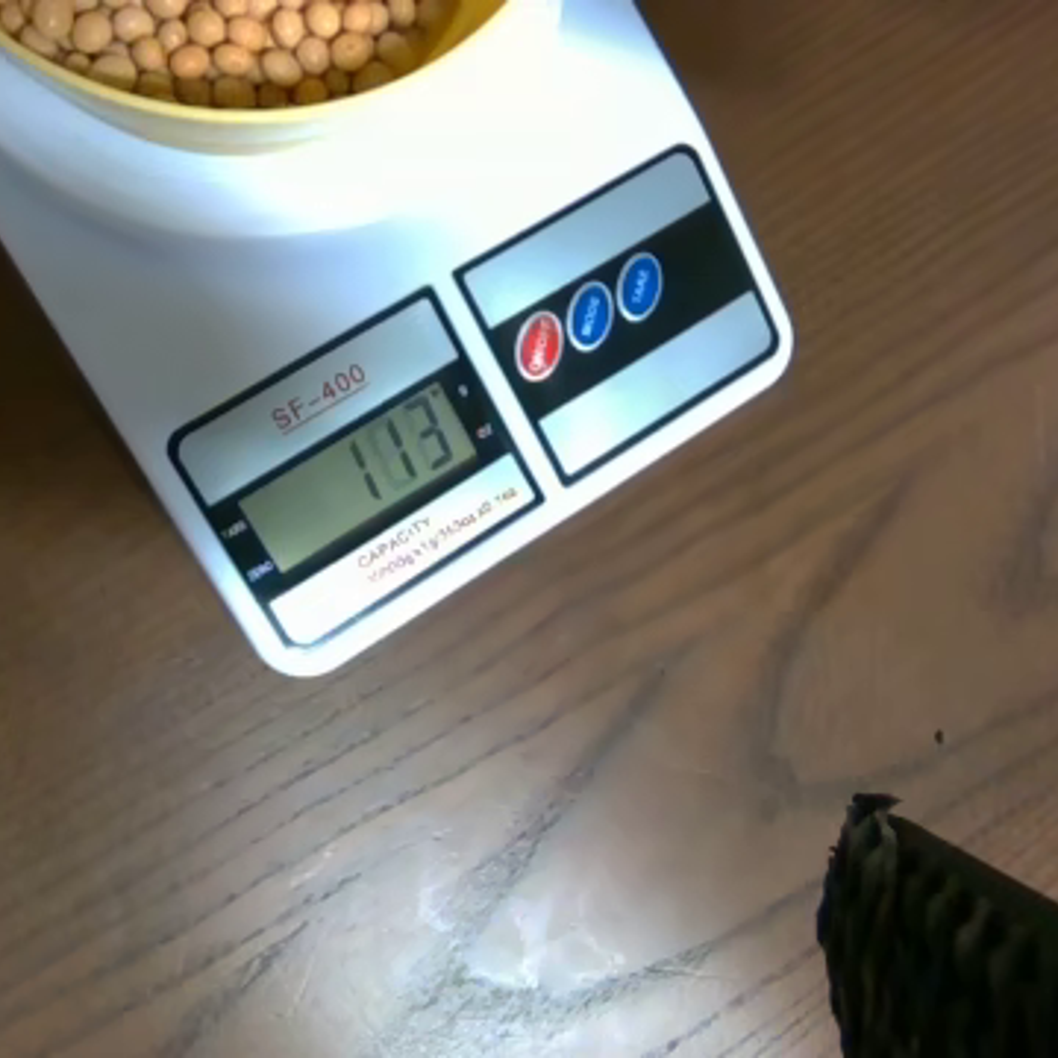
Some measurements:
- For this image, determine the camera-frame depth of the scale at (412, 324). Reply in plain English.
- By my estimate, the scale at (412, 324) is 8.3 in from the camera.
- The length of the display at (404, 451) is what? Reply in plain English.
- End to end, the display at (404, 451) spans about 2.0 in.
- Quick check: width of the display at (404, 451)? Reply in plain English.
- Width-wise, the display at (404, 451) comes in at 0.7 in.
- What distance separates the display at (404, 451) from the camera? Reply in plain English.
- The display at (404, 451) is at a depth of 8.3 in.
